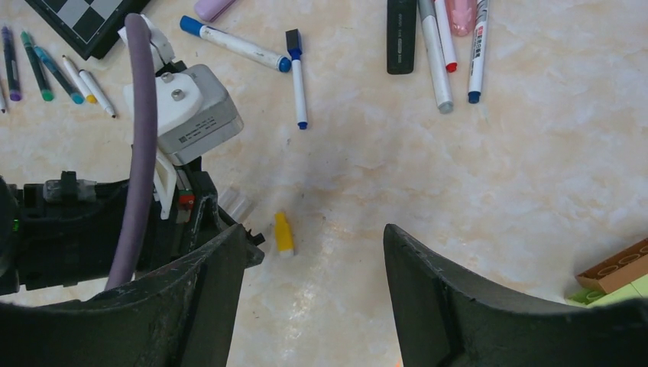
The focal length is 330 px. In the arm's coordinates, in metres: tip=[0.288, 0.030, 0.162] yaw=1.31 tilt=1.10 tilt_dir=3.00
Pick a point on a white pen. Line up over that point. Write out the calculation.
White pen: at (84, 74)
Where the gripper would land: (357, 245)
Gap right in the picture ≈ -0.322 m
Gap up in the picture ≈ 0.204 m
Picture right, in the arm's axes = (cos(yaw), sin(yaw)) = (cos(1.31), sin(1.31)) = (0.258, 0.966)
Picture up, in the arm's axes = (-sin(yaw), cos(yaw)) = (-0.966, 0.258)
Move = gap right × picture right + gap up × picture up = -0.322 × (0.258, 0.966) + 0.204 × (-0.966, 0.258) = (-0.280, -0.258) m
Goal = tip + move = (0.288, 0.030) + (-0.280, -0.258) = (0.008, -0.228) m
Distance to move = √((-0.280)² + (-0.258)²) = 0.381 m
Already lined up (within 0.02 m)? 0.381 ≥ 0.02, so no
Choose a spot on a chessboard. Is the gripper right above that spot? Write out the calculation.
Chessboard: at (86, 21)
Where the gripper would land: (357, 245)
Gap right in the picture ≈ -0.315 m
Gap up in the picture ≈ 0.265 m
Picture right, in the arm's axes = (cos(yaw), sin(yaw)) = (cos(1.31), sin(1.31)) = (0.258, 0.966)
Picture up, in the arm's axes = (-sin(yaw), cos(yaw)) = (-0.966, 0.258)
Move = gap right × picture right + gap up × picture up = -0.315 × (0.258, 0.966) + 0.265 × (-0.966, 0.258) = (-0.337, -0.236) m
Goal = tip + move = (0.288, 0.030) + (-0.337, -0.236) = (-0.049, -0.206) m
Distance to move = √((-0.337)² + (-0.236)²) = 0.411 m
Lined up (within 0.02 m)? 0.411 ≥ 0.02, so no
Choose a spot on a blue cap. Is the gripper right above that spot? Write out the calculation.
Blue cap: at (192, 26)
Where the gripper would land: (357, 245)
Gap right in the picture ≈ -0.174 m
Gap up in the picture ≈ 0.236 m
Picture right, in the arm's axes = (cos(yaw), sin(yaw)) = (cos(1.31), sin(1.31)) = (0.258, 0.966)
Picture up, in the arm's axes = (-sin(yaw), cos(yaw)) = (-0.966, 0.258)
Move = gap right × picture right + gap up × picture up = -0.174 × (0.258, 0.966) + 0.236 × (-0.966, 0.258) = (-0.273, -0.107) m
Goal = tip + move = (0.288, 0.030) + (-0.273, -0.107) = (0.015, -0.077) m
Distance to move = √((-0.273)² + (-0.107)²) = 0.293 m
Lined up (within 0.02 m)? 0.293 ≥ 0.02, so no
